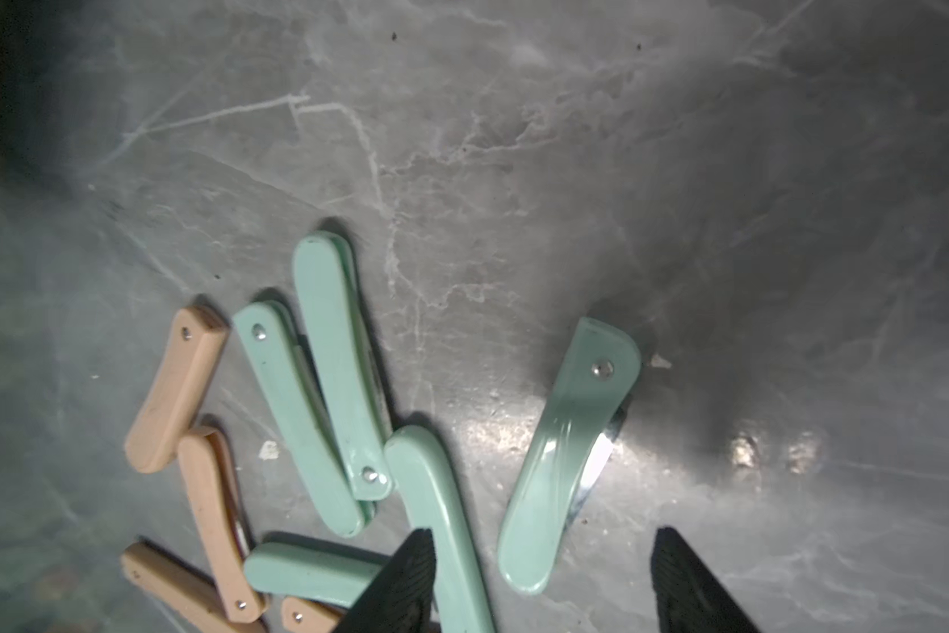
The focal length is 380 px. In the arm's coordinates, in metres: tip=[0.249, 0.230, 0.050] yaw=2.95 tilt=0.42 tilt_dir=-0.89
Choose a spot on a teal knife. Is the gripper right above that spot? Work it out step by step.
Teal knife: at (565, 449)
Where the gripper would land: (567, 476)
Error right in the image ~ -0.001 m
Error up in the image ~ 0.009 m
Image right, in the arm's axes = (cos(yaw), sin(yaw)) = (cos(2.95), sin(2.95)) = (-0.982, 0.190)
Image up, in the arm's axes = (-sin(yaw), cos(yaw)) = (-0.190, -0.982)
Move = error right * image right + error up * image up = -0.001 * (-0.982, 0.190) + 0.009 * (-0.190, -0.982) = (-0.001, -0.009) m
Target = tip + move = (0.249, 0.230) + (-0.001, -0.009) = (0.248, 0.221) m
Distance to move = sqrt((-0.001)**2 + (-0.009)**2) = 0.009 m
Lined up (within 0.02 m)? 0.009 < 0.02, so yes
